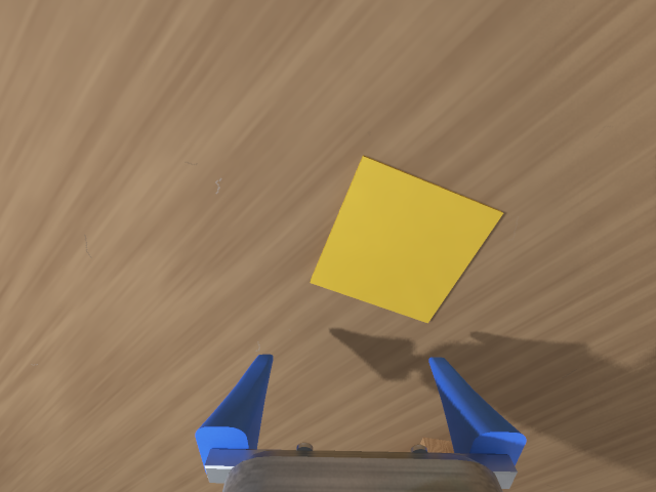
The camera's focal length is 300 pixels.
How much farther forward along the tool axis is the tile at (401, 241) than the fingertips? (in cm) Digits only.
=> 3.2
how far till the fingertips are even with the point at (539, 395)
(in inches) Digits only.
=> 1.3
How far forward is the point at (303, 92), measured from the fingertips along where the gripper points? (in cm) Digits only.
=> 3.6
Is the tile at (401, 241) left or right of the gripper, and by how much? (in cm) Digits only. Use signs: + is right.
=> 2.5
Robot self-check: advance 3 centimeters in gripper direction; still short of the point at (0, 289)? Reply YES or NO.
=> YES
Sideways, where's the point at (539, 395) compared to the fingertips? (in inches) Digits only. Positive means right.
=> 5.0
